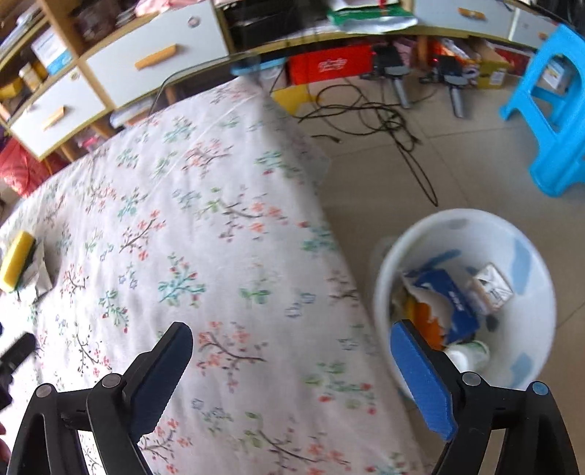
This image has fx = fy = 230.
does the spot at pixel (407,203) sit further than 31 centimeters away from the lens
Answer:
Yes
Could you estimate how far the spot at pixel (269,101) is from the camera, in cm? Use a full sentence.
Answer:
The spot at pixel (269,101) lies at roughly 27.0 centimeters from the camera.
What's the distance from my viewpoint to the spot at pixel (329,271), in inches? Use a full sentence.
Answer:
The depth of the spot at pixel (329,271) is 7.9 inches.
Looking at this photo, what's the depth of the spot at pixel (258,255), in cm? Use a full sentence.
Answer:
The distance from the camera to the spot at pixel (258,255) is 21.7 centimeters.
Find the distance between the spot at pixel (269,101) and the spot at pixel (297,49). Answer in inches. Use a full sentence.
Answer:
Between the spot at pixel (269,101) and the spot at pixel (297,49), the distance is 20.2 inches.
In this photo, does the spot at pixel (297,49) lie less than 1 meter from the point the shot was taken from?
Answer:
Yes
